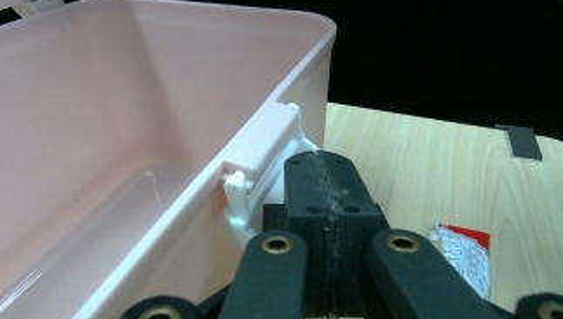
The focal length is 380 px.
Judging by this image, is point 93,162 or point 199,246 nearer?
point 199,246

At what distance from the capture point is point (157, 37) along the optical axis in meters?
0.232

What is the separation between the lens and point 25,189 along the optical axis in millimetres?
214

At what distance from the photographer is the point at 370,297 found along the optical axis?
72mm

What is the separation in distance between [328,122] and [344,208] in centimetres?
27.3

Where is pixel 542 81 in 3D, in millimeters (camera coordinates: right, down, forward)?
(507, -152, 721)

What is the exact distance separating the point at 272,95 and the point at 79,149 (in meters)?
0.185

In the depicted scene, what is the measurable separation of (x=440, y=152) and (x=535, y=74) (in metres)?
0.566

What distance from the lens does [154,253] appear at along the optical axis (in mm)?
67

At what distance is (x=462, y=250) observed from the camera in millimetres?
226

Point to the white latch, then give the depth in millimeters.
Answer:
(237, 196), 82 millimeters

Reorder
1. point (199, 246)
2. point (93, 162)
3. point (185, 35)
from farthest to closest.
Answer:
point (93, 162), point (185, 35), point (199, 246)

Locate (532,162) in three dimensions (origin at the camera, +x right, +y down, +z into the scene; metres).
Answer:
(0.200, 0.003, 0.297)

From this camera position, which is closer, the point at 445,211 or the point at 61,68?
the point at 61,68

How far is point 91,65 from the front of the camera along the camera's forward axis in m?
0.236

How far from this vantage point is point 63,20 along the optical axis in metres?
0.213

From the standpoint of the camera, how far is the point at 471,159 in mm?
302

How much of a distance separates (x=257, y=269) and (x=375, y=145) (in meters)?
0.272
